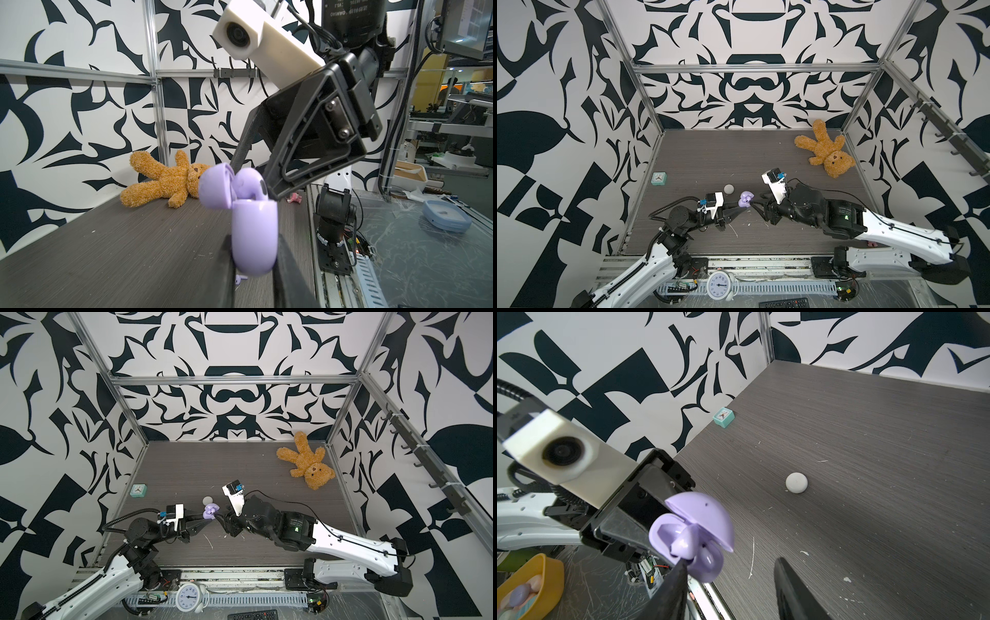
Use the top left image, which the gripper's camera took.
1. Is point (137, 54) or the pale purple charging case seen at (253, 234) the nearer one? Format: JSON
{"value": "pale purple charging case seen at (253, 234)"}
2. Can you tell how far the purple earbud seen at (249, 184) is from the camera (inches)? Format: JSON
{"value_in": 3.0}
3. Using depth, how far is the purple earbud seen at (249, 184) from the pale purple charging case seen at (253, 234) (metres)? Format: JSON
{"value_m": 0.018}
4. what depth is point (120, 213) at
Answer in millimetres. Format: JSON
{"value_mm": 559}
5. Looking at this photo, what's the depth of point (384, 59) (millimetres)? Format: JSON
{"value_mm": 210}
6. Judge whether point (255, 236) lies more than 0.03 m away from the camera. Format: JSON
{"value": true}
